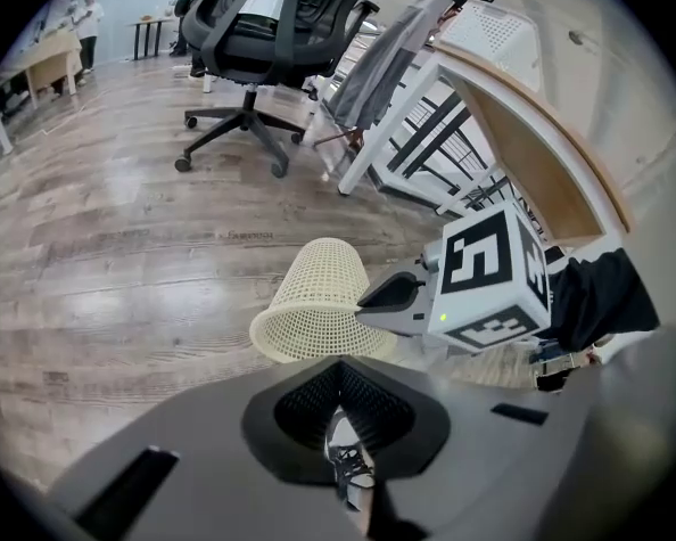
[request] Depth to the spot at pixel column 224, row 345, please. In inches, please. Answer in JSON.
[reply] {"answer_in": 14.0}
[request] I'd like to know how much farther the spot at pixel column 450, row 195 is than the spot at pixel column 473, row 300 from where the camera is. In inches, please. Answer in JSON.
[reply] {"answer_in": 62.7}
[request] From the camera, how far is the spot at pixel column 227, row 312 in inches? Answer in JSON.
[reply] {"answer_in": 15.4}
[request] So how far away from us is the spot at pixel column 263, row 256 in this picture in inches? Answer in JSON.
[reply] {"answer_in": 19.9}
[request] How far away from the viewer does the spot at pixel column 460, row 191 sit in inches? Answer in JSON.
[reply] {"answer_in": 52.8}
[request] What's the depth to the spot at pixel column 429, row 187 in inches? Answer in JSON.
[reply] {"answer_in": 53.9}
[request] Based on this photo, what's the distance between the spot at pixel column 429, row 187 and the spot at pixel column 450, row 195 in inches? Answer in JSON.
[reply] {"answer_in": 21.9}
